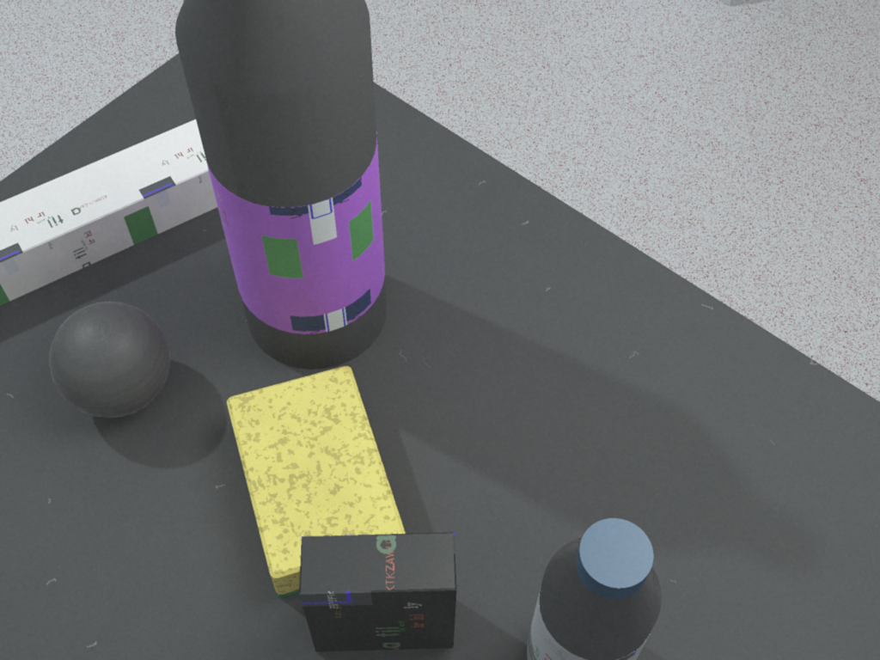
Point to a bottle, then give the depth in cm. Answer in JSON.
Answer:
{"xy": [597, 596], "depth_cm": 46.0}

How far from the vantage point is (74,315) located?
623 millimetres

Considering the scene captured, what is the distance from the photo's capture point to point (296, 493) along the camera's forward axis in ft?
1.945

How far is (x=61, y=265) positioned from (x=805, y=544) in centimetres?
47.7

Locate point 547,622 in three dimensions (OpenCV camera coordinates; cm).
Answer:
(4.8, 12.9, 49.1)

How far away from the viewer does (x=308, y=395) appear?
625 millimetres

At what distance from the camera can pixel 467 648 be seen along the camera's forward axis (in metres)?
0.583

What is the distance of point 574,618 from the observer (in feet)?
1.550

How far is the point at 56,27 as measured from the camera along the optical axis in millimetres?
1980

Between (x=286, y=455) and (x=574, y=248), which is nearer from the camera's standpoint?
(x=286, y=455)

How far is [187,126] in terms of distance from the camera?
2.395ft

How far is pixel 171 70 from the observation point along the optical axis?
811 millimetres

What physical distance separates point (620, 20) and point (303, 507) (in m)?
1.606

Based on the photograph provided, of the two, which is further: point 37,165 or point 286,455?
point 37,165

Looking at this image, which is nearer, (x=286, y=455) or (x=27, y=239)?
(x=286, y=455)

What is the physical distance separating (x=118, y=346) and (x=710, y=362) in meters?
0.349

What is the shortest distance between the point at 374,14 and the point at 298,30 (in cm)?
160.0

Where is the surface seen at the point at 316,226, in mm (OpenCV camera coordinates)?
(-62, -52, 560)
